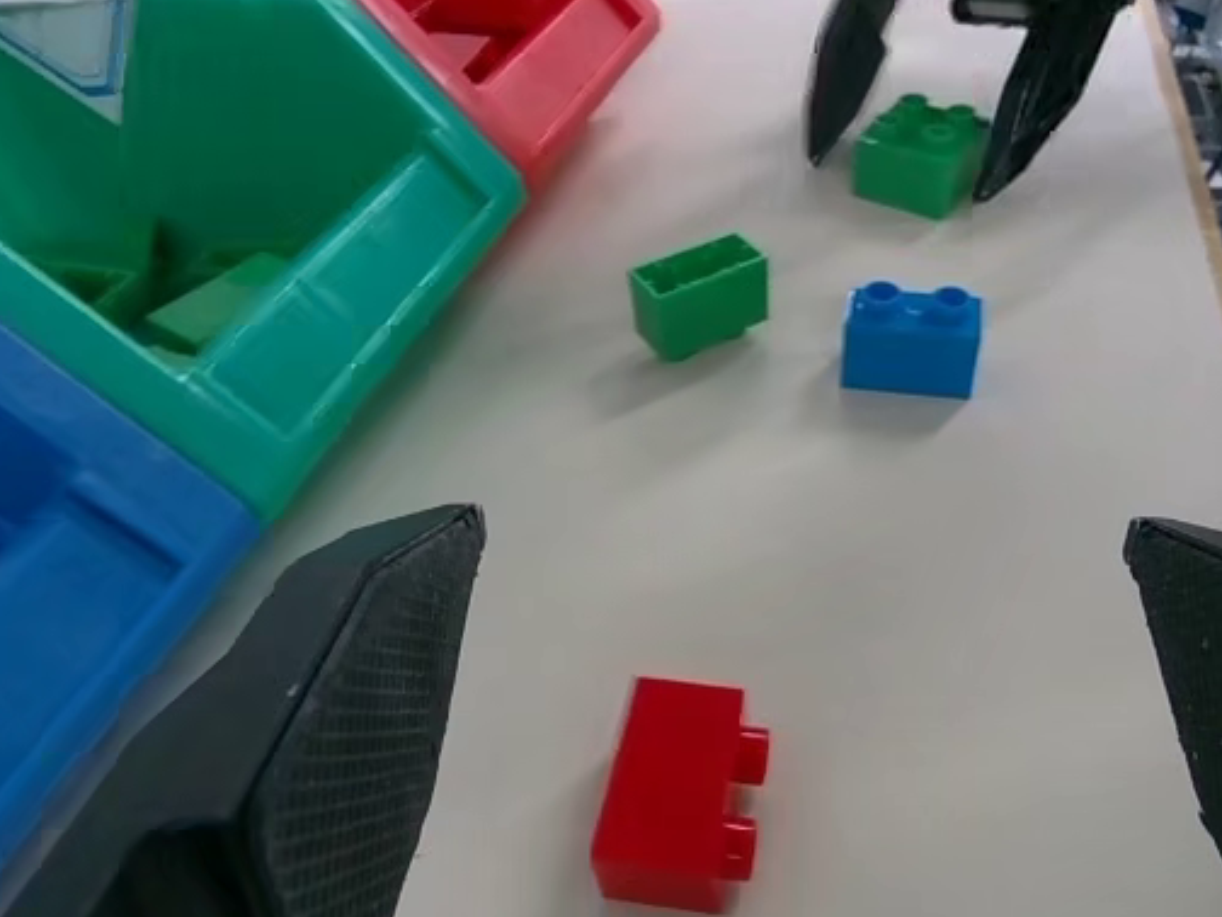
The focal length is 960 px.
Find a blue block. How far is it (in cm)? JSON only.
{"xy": [915, 345], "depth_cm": 23.2}
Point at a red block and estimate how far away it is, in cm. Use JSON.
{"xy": [672, 843], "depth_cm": 14.8}
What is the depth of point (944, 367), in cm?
23.4
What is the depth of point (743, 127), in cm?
34.7
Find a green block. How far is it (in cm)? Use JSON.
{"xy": [699, 297], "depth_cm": 24.6}
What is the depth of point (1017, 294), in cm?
26.8
